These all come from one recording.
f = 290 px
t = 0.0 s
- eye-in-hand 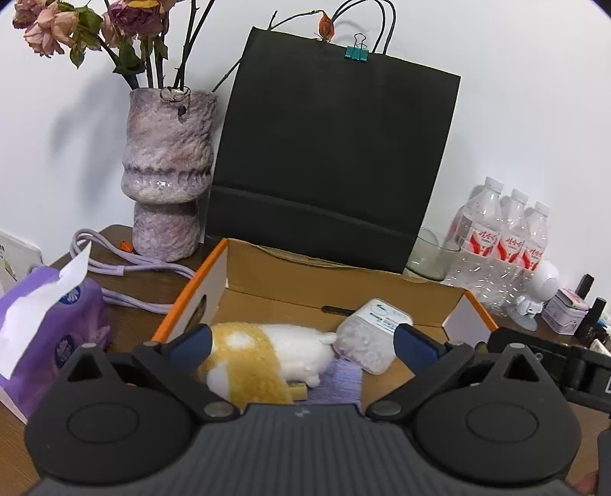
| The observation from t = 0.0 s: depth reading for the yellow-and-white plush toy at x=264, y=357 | 7.8 inches |
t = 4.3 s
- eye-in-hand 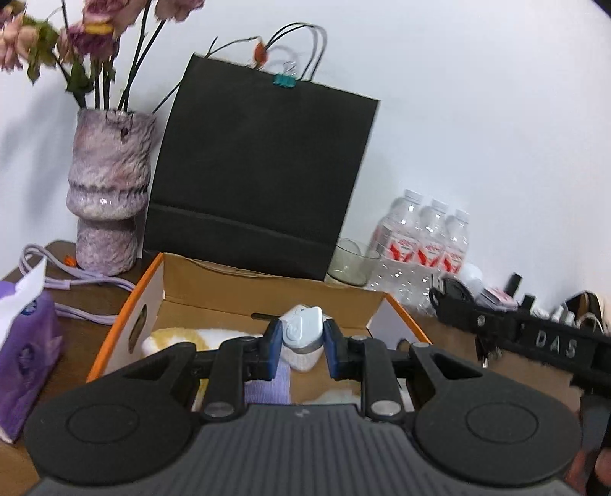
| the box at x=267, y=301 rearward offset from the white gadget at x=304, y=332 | 9.5 inches |
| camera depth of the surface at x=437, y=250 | 18.9 inches |
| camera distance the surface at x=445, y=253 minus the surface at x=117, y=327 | 11.8 inches |
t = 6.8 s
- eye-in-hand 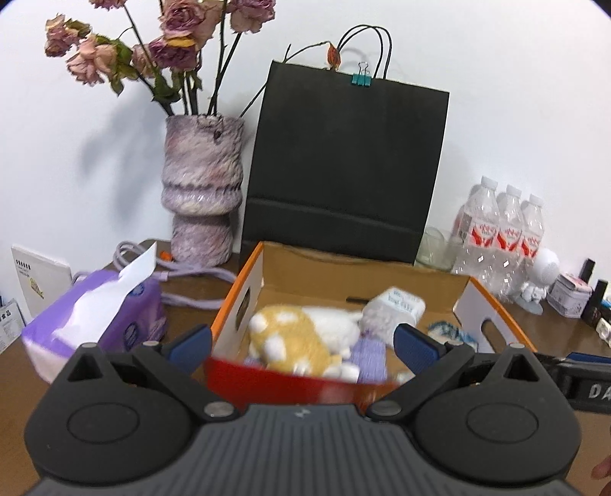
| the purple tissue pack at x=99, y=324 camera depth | 6.4 inches |
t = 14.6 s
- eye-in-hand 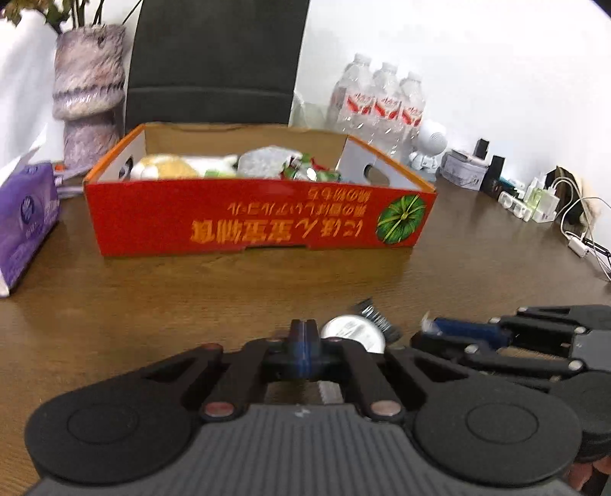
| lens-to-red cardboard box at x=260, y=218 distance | 8.9 inches |
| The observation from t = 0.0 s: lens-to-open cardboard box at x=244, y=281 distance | 13.7 inches |
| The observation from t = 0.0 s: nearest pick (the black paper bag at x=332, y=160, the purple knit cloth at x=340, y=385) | the purple knit cloth |
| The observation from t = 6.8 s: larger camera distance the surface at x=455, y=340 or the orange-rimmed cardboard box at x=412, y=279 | the orange-rimmed cardboard box at x=412, y=279 |
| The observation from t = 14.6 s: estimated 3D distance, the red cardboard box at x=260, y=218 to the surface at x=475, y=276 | 9.6 inches |
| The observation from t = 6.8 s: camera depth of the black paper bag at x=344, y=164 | 14.3 inches |
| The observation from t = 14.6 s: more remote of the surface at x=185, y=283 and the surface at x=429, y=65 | the surface at x=429, y=65 |
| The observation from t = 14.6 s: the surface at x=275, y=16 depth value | 11.8 inches |
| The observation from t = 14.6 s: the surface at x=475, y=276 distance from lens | 11.1 inches |
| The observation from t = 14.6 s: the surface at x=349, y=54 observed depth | 17.8 inches |
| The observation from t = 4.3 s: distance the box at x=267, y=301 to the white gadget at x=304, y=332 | 9.8 inches |
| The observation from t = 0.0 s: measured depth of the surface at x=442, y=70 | 12.8 inches |
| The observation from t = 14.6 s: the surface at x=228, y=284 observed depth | 8.3 inches |
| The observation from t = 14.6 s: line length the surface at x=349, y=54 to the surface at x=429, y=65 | 7.8 inches |
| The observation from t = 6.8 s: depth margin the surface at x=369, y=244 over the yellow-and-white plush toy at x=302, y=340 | 6.7 inches |
